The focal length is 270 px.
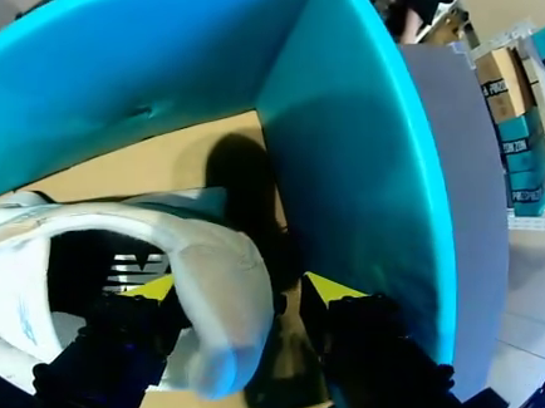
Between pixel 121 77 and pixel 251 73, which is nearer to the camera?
pixel 121 77

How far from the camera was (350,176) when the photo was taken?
88 mm

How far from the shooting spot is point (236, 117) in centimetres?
17.9

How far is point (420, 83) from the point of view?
0.743ft

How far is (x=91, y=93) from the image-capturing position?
8.0cm

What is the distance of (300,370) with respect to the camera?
0.195 m

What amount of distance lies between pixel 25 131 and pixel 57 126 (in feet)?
0.056

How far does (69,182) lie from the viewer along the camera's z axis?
0.153m

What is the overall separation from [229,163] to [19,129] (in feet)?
0.437

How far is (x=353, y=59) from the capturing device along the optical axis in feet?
0.204

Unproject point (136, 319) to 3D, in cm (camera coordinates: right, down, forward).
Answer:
(-3.9, 3.6, 6.6)

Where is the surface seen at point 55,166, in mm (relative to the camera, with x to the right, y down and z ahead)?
(-150, -23, 137)

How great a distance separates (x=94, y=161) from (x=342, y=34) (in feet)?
0.579

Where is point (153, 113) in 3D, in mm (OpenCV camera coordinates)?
(-64, -48, 126)

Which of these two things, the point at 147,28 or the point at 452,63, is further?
the point at 452,63

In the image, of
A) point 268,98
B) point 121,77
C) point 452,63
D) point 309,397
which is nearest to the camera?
point 121,77

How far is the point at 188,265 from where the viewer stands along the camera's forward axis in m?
0.071

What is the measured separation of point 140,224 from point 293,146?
0.274 ft

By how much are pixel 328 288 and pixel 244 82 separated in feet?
0.345

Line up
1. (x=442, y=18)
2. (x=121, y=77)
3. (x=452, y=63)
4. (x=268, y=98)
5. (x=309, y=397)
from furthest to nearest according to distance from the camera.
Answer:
(x=442, y=18)
(x=452, y=63)
(x=309, y=397)
(x=268, y=98)
(x=121, y=77)

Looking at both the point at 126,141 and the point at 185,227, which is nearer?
the point at 185,227

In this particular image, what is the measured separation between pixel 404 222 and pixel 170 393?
0.225m

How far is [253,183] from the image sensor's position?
182 mm
